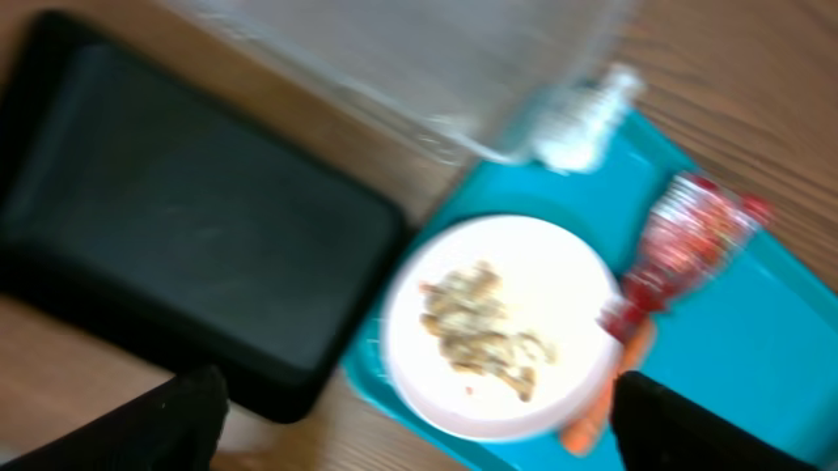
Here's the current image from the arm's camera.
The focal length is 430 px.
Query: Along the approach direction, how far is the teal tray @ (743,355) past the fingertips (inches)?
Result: 8.6 in
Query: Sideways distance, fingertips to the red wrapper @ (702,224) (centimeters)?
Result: right by 21.6 cm
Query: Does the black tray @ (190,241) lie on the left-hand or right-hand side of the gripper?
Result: left
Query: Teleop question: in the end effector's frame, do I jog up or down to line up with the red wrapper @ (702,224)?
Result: down
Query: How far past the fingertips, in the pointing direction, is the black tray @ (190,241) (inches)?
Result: 8.3 in
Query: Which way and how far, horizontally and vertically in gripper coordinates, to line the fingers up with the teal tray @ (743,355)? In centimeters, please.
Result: right by 28.5 cm; down by 18.5 cm
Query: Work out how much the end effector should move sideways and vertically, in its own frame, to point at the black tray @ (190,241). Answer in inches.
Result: left by 6.8 in; down by 2.8 in
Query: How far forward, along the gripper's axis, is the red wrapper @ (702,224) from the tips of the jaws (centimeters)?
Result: 22.4 cm
